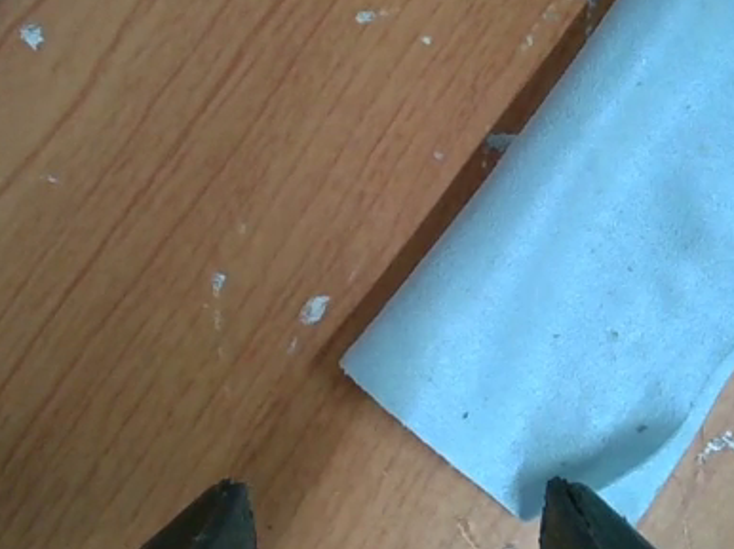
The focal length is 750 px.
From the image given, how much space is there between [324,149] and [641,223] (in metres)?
0.06

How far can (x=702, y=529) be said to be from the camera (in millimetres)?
147

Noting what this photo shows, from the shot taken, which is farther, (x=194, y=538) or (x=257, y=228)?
(x=257, y=228)

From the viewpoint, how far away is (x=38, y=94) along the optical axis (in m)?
0.13

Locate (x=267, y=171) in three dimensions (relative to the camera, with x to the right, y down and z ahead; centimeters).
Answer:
(-1.8, -1.9, 13.8)

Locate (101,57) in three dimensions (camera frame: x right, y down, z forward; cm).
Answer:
(-4.8, -3.9, 13.5)

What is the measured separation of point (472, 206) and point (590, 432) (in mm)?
49

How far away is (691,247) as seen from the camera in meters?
0.15

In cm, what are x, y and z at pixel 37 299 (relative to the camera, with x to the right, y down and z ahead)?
(-5.8, 0.4, 13.3)

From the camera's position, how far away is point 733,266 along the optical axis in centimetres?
14.7

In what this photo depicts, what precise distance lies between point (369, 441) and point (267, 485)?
2.0cm

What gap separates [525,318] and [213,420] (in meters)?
0.06

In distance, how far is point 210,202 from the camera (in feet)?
0.45

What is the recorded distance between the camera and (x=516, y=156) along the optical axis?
0.464 ft

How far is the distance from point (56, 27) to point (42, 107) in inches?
0.58

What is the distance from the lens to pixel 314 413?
0.14 m

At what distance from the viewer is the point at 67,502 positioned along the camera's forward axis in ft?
0.44

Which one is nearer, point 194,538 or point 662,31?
point 194,538

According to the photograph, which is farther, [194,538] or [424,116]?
[424,116]

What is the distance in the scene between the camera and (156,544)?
3.02 inches
